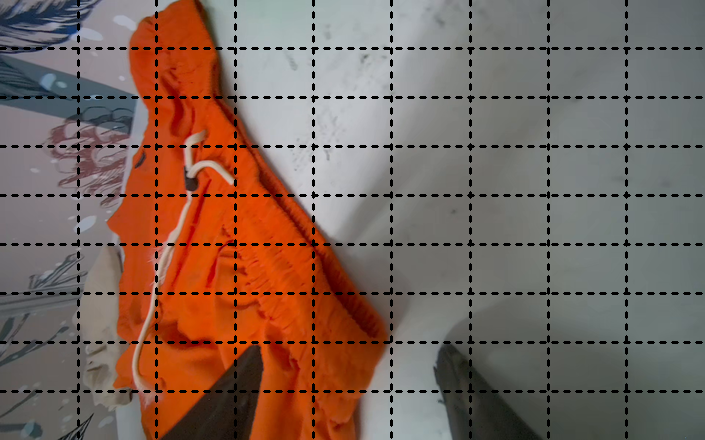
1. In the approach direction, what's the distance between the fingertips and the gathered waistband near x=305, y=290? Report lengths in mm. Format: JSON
{"answer_mm": 37}
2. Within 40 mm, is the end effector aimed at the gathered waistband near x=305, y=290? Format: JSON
{"answer": true}
